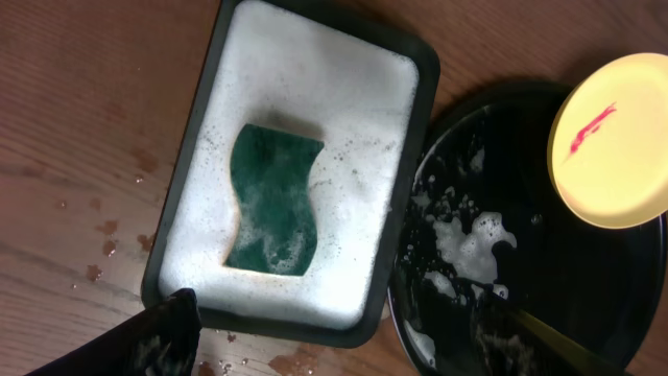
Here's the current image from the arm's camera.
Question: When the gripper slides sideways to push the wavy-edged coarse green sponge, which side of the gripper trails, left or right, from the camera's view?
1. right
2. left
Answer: 1. right

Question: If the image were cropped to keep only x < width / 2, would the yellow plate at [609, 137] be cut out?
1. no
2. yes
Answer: 2. yes

